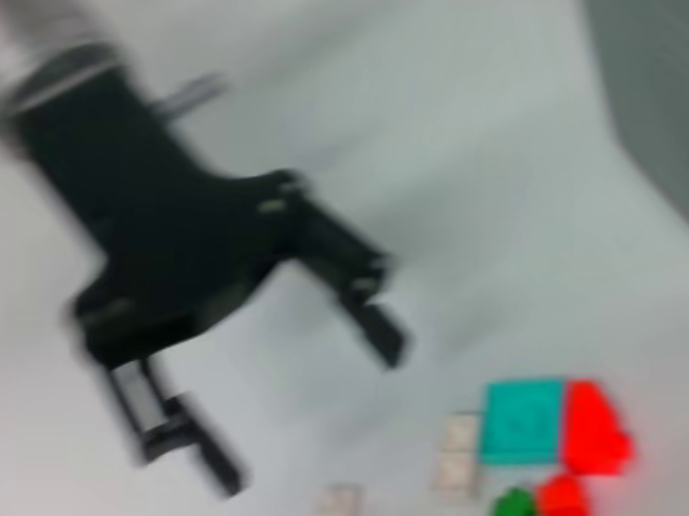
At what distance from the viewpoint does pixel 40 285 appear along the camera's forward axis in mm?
551

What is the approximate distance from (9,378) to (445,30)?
0.291 metres

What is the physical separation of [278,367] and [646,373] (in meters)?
0.162

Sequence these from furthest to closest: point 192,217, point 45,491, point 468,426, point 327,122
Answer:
1. point 327,122
2. point 45,491
3. point 468,426
4. point 192,217

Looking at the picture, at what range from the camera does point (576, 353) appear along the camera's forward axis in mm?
400

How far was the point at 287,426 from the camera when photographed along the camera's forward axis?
1.420ft

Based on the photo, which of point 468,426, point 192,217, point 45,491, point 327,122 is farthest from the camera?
point 327,122

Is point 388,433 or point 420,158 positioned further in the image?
point 420,158

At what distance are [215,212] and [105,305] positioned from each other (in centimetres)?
4.6

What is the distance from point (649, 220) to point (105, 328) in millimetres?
233

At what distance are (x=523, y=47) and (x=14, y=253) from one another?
302 millimetres

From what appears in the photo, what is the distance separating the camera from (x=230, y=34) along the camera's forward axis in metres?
0.626

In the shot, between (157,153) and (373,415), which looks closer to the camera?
(157,153)

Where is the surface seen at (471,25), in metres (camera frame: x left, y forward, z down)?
(-0.069, 0.545, -0.127)

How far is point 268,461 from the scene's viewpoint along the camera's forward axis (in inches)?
16.77

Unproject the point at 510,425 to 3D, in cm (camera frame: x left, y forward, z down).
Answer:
(-6.3, 38.1, 6.3)

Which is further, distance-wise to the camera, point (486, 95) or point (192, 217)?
point (486, 95)

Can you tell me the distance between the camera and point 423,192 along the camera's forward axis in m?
0.484

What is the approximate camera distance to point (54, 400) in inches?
19.54

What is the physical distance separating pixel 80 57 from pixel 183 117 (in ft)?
0.784

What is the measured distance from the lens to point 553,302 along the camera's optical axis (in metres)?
0.418

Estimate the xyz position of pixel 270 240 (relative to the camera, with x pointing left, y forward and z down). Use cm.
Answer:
(2.4, 33.2, -0.6)

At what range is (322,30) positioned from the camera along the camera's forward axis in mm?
592
